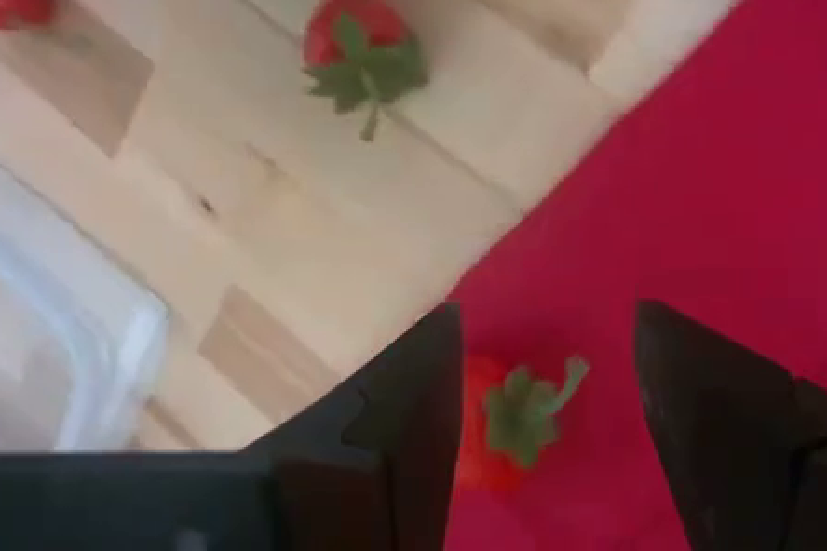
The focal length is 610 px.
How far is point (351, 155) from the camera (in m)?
0.21
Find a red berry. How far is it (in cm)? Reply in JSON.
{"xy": [15, 4], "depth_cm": 23.8}
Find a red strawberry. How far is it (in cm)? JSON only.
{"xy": [513, 401], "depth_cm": 17.8}
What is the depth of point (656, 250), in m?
0.17
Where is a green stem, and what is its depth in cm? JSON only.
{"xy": [574, 365], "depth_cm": 18.6}
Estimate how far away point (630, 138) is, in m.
0.17
